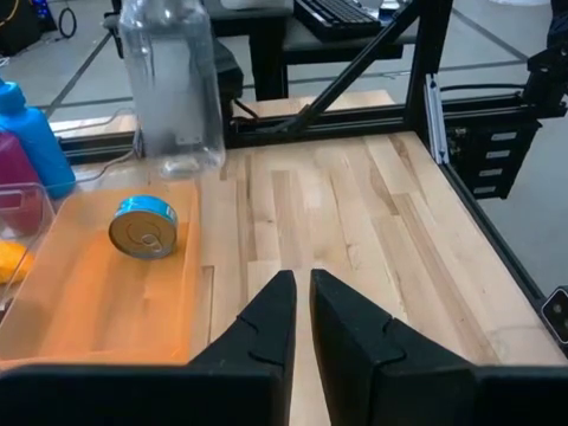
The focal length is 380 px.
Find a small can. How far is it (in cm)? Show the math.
Location: (143, 225)
Edges: (109, 226), (176, 226)
Size in the image = 176 − 109 = 67 px
Actual size ≈ 8.3 cm
Distance from the camera = focal length × actual size ÷ size in the image = 380 × 8.3 ÷ 67 = 47.1 cm
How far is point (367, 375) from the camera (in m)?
0.063
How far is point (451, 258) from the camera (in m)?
0.483
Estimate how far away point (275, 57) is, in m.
0.954
